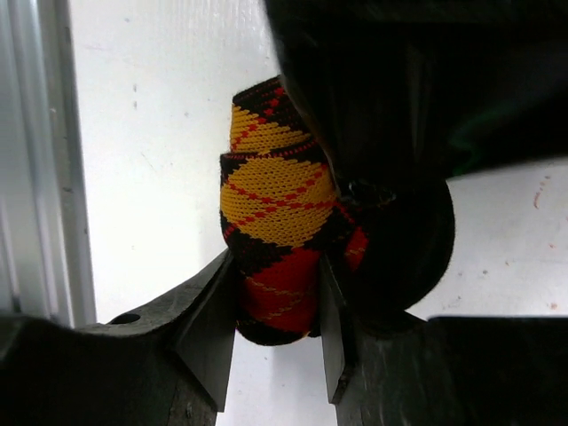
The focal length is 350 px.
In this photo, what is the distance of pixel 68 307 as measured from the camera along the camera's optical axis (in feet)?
0.714

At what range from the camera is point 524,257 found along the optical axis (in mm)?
149

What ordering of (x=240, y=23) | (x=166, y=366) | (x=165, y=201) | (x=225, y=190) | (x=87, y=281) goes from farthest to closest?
(x=87, y=281)
(x=165, y=201)
(x=240, y=23)
(x=225, y=190)
(x=166, y=366)

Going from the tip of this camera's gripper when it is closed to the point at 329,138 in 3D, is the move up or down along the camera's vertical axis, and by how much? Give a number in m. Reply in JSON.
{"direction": "up", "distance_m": 0.038}

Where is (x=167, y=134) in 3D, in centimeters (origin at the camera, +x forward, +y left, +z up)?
(16.9, 6.0, 3.7)

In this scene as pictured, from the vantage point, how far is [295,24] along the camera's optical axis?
0.206ft

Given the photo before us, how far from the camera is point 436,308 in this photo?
0.164 metres

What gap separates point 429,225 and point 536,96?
5.8 centimetres

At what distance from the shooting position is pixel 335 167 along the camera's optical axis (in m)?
0.104

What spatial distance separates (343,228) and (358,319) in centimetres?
4.6

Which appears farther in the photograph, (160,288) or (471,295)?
(160,288)

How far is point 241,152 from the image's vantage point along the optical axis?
0.357 ft

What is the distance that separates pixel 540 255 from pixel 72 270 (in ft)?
0.812

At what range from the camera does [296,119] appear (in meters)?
0.104

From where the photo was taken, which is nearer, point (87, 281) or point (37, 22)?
point (37, 22)

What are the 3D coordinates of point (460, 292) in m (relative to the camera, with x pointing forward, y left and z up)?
(0.160, -0.078, -0.037)

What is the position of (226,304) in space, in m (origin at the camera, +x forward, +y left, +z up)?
(0.114, 0.021, -0.031)

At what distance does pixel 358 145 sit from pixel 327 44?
0.100 ft

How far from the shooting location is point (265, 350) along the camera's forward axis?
19.4 cm

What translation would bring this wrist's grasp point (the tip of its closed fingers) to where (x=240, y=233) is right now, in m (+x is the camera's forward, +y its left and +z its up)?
(-0.033, 0.011, 0.011)

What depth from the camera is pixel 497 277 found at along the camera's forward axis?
0.505 feet

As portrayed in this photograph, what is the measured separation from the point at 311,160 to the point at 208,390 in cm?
7.0

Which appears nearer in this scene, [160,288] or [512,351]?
[512,351]

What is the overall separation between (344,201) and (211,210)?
84 millimetres

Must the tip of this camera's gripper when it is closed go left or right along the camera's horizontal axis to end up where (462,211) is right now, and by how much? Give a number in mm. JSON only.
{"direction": "right", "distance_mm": 79}

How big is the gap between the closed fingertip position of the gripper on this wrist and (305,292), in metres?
0.028

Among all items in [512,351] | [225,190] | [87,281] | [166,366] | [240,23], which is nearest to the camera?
[512,351]
